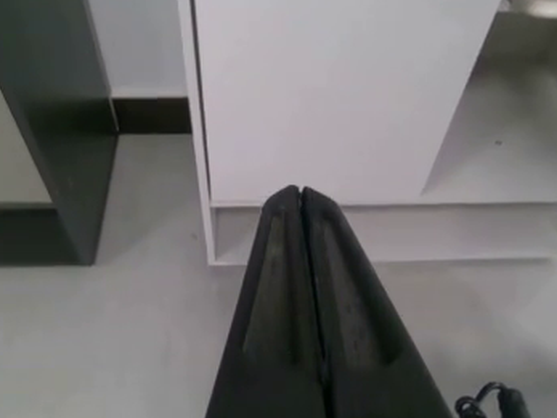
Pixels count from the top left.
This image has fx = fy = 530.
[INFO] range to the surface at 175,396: 53.9 cm
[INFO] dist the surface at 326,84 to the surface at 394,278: 30.3 cm
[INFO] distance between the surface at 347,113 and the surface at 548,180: 26.3 cm
